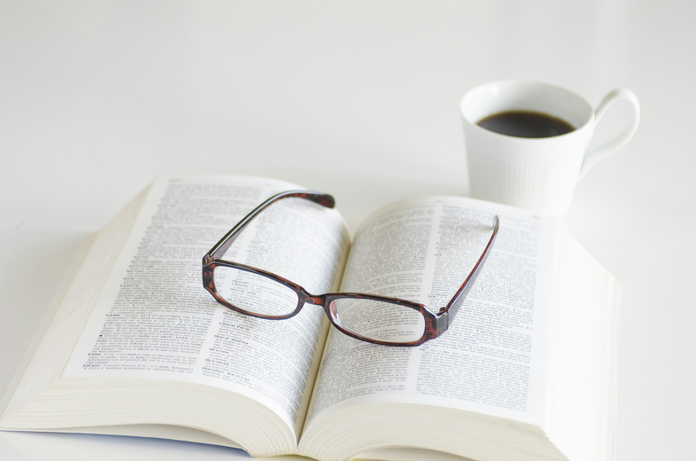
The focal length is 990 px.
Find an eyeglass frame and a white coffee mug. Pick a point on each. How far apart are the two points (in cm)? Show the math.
Eyeglass frame: pixel (328, 299), depth: about 52.5 cm
White coffee mug: pixel (535, 157), depth: about 60.2 cm
Gap across the image: about 14.9 cm
Depth gap = 60.2 - 52.5 = 7.7 cm
Total distance = sqrt(gap across the image^2 + depth gap^2) = sqrt(14.9^2 + 7.7^2) = 16.8 cm
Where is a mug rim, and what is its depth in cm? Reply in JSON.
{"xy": [526, 83], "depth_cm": 64.8}
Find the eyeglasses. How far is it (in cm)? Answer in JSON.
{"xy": [335, 306], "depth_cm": 53.6}
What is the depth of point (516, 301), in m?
0.527
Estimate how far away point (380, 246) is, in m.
0.575
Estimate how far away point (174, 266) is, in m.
0.561
